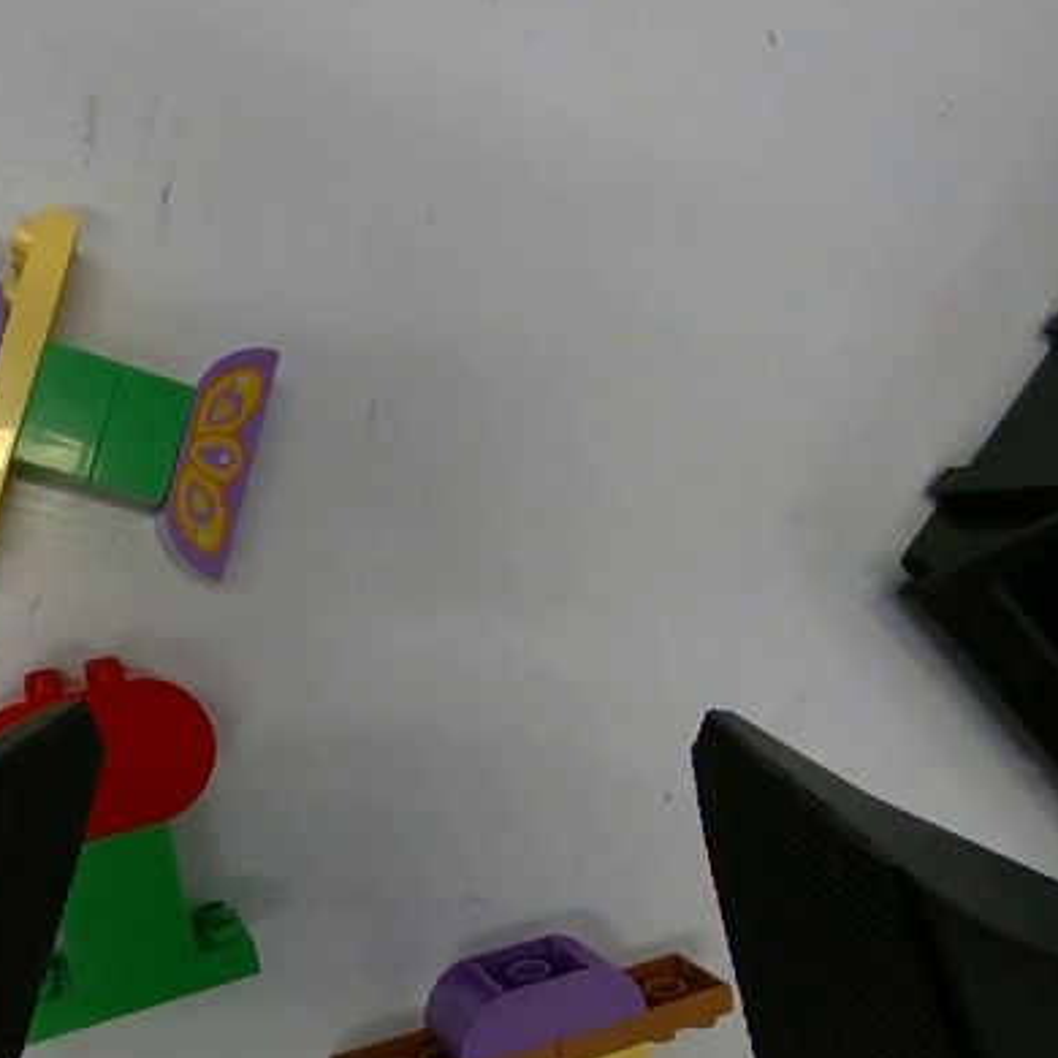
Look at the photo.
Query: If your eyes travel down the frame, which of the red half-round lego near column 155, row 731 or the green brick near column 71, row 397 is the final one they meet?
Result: the red half-round lego
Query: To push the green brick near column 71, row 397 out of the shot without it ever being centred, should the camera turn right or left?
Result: right
